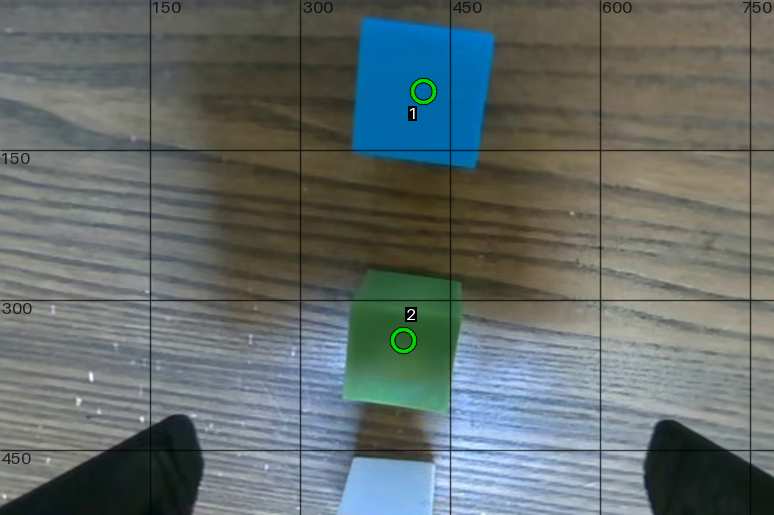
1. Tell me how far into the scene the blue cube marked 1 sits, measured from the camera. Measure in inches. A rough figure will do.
4 inches.
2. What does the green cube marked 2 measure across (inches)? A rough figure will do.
1 inch.
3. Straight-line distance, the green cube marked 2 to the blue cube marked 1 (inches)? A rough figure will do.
2 inches.
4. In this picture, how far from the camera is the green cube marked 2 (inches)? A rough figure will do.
5 inches.
